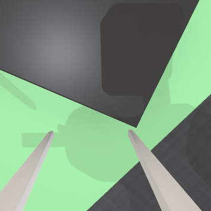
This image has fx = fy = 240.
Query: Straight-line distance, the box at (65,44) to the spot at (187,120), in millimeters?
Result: Around 97 mm.
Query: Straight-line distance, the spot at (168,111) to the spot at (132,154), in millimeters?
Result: Around 39 mm.
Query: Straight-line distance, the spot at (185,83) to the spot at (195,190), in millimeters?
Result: Around 78 mm.
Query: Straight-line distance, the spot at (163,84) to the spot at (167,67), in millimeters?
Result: Around 11 mm.
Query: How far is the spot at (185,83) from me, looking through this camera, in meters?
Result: Close to 0.155 m.
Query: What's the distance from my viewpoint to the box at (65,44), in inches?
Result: That's 4.3 in.
